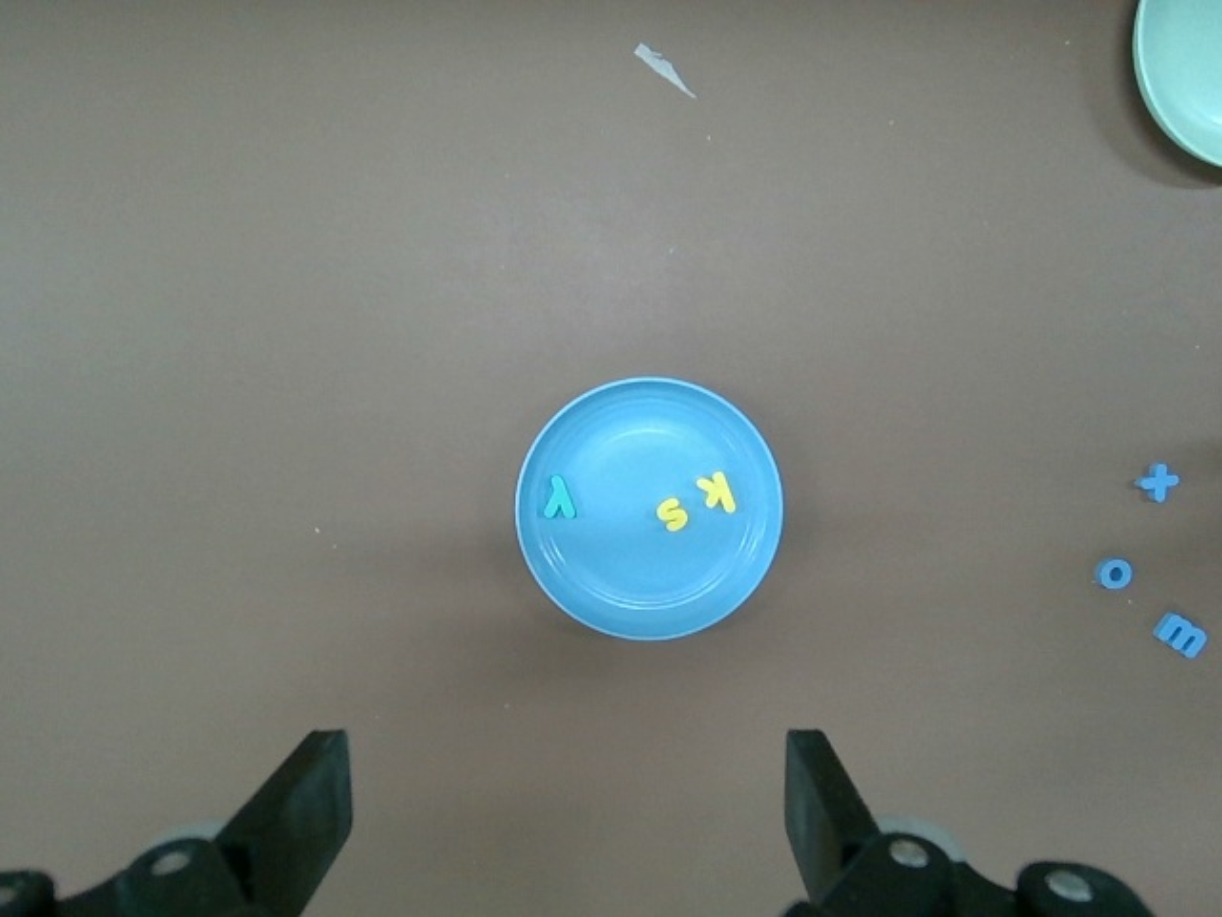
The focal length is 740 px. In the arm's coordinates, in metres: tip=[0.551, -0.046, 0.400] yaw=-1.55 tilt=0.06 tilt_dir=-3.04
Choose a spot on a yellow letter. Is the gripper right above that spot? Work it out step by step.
Yellow letter: pixel (673, 514)
Where the gripper would land: (601, 468)
Gap right in the picture: about 0.054 m
Gap up in the picture: about -0.036 m
Picture right, in the arm's axes = (cos(yaw), sin(yaw)) = (cos(-1.55), sin(-1.55)) = (0.021, -1.000)
Picture up, in the arm's axes = (-sin(yaw), cos(yaw)) = (1.000, 0.021)
Move = gap right * picture right + gap up * picture up = 0.054 * (0.021, -1.000) + (-0.036) * (1.000, 0.021) = (-0.035, -0.055) m
Target = tip + move = (0.551, -0.046) + (-0.035, -0.055) = (0.516, -0.101) m
Distance to move = sqrt((-0.035)^2 + (-0.055)^2) = 0.065 m
Lined up (within 0.02 m)? 0.065 >= 0.02, so no
